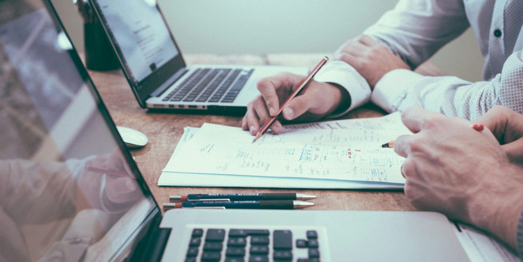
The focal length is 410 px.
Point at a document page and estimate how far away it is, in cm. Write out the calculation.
Pixel: (293, 154)
Endpoints: (176, 154), (402, 158)
Apparent size = sqrt((402 - 176)^2 + (158 - 154)^2) = 226 px
True size: about 26.3 cm
Distance from the camera = focal length * true size / apparent size = 410 * 26.3 / 226 = 47.7 cm
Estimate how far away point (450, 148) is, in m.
0.387
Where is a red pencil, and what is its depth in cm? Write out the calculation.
Pixel: (290, 98)
Endpoints: (253, 141), (327, 57)
Apparent size = sqrt((327 - 253)^2 + (141 - 57)^2) = 112 px
True size: about 15.0 cm
Distance from the camera = focal length * true size / apparent size = 410 * 15.0 / 112 = 54.9 cm
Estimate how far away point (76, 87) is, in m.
0.327
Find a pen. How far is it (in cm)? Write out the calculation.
Pixel: (241, 204)
Endpoints: (163, 205), (314, 204)
Apparent size = sqrt((314 - 163)^2 + (205 - 204)^2) = 151 px
True size: about 14.4 cm
Distance from the camera = focal length * true size / apparent size = 410 * 14.4 / 151 = 39.1 cm
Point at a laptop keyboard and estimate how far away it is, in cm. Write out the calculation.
Pixel: (210, 86)
Endpoints: (162, 99), (251, 74)
Apparent size = sqrt((251 - 162)^2 + (99 - 74)^2) = 92 px
True size: about 15.5 cm
Distance from the camera = focal length * true size / apparent size = 410 * 15.5 / 92 = 69.1 cm
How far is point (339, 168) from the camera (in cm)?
44.8
